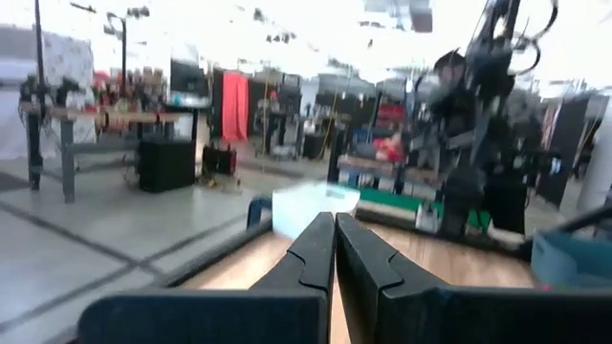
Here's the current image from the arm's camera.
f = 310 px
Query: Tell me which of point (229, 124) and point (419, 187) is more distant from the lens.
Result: Point (229, 124).
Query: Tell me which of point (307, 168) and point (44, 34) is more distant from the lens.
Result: Point (307, 168).
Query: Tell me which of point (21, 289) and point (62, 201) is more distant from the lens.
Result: Point (62, 201).
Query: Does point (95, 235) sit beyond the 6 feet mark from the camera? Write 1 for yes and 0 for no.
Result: 1
